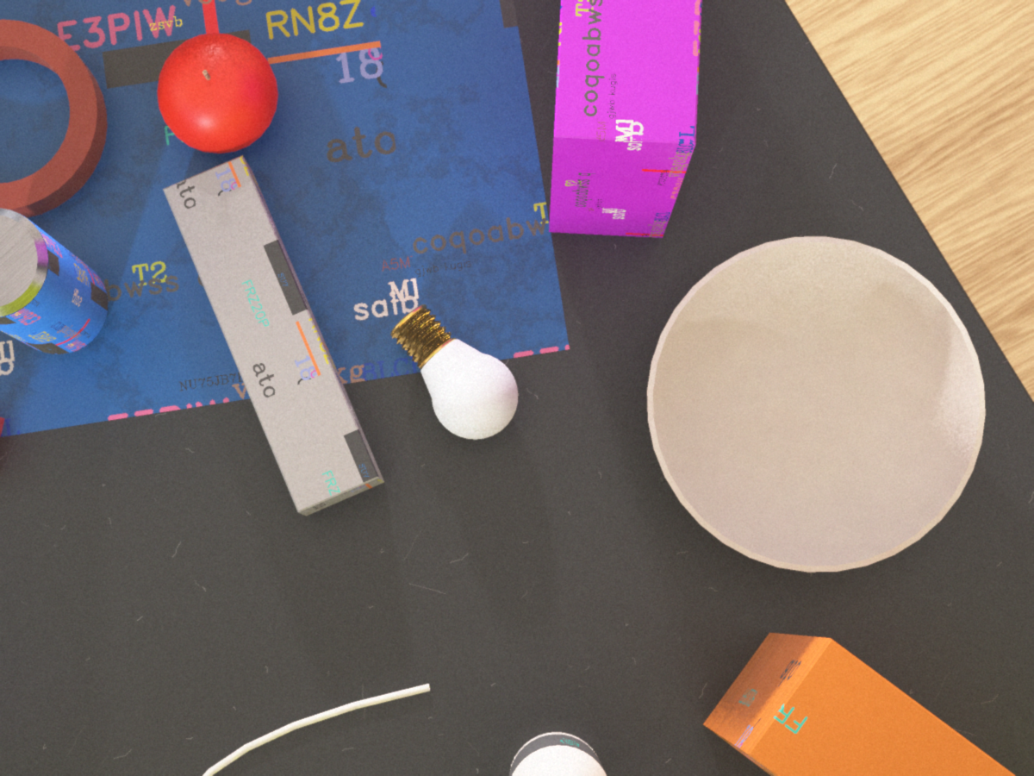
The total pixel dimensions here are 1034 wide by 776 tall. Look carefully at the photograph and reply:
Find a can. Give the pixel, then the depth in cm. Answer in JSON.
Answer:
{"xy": [46, 290], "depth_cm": 88.4}

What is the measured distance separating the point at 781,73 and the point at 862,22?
3.329ft

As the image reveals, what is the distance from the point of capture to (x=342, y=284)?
3.299 ft

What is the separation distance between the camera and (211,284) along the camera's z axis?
38.16 inches

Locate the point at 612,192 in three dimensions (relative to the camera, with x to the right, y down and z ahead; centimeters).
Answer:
(4.7, -9.6, 90.5)

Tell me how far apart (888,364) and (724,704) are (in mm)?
202

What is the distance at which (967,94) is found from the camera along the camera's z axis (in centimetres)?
197.3

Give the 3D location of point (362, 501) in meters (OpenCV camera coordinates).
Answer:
(-0.083, 0.061, 0.992)

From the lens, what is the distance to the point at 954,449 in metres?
0.954

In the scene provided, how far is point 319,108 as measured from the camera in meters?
1.017

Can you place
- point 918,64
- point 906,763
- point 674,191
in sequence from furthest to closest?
point 918,64
point 674,191
point 906,763

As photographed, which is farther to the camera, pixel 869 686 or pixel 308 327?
pixel 308 327

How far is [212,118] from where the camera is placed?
3.158 feet

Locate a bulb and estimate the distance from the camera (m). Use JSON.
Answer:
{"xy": [458, 377], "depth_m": 0.956}

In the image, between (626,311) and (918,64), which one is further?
(918,64)

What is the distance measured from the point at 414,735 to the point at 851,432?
0.930ft

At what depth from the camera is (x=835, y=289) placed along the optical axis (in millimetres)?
981

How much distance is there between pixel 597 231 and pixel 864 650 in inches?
10.45

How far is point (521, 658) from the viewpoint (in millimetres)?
981
